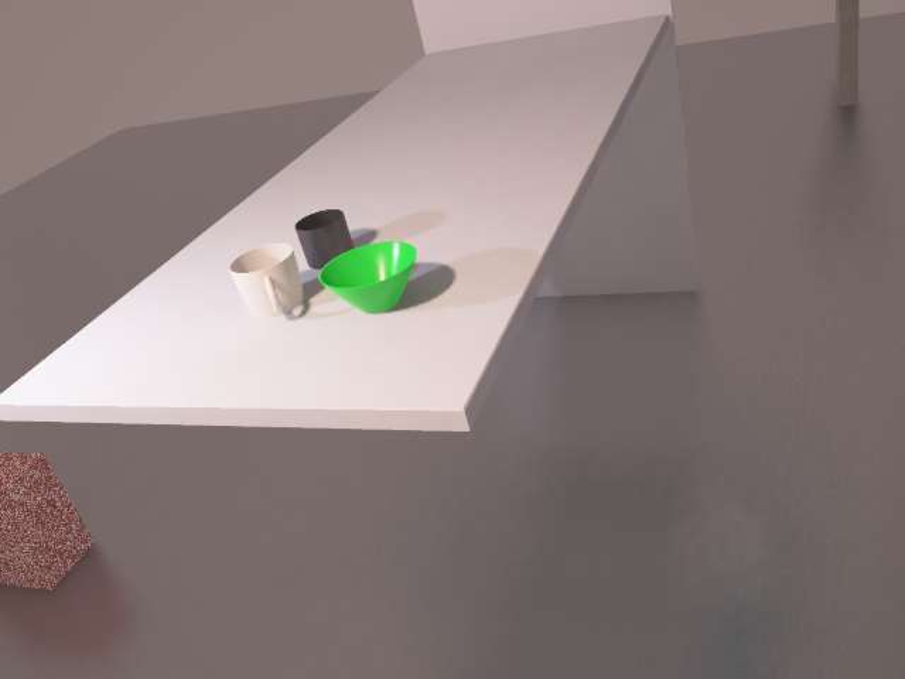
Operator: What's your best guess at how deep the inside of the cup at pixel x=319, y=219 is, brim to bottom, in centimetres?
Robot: 5.6
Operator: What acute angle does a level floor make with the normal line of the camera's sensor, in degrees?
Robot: 29
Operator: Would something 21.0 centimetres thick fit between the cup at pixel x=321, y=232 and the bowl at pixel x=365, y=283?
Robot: no
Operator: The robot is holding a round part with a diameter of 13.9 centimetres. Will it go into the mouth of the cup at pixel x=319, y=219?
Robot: no
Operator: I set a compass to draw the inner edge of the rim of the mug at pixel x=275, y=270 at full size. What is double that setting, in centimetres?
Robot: 8.6
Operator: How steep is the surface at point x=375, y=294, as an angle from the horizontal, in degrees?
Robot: 57
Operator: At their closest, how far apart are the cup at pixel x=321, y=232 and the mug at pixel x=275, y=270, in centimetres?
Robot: 6.0
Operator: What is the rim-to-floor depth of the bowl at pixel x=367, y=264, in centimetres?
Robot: 5.7
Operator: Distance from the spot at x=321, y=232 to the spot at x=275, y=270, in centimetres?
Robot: 13.5
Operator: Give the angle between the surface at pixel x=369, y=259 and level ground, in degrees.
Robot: 58
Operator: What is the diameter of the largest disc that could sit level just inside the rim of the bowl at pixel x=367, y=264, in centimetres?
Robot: 12.3
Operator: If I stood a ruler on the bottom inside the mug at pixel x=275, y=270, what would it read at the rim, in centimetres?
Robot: 6.9
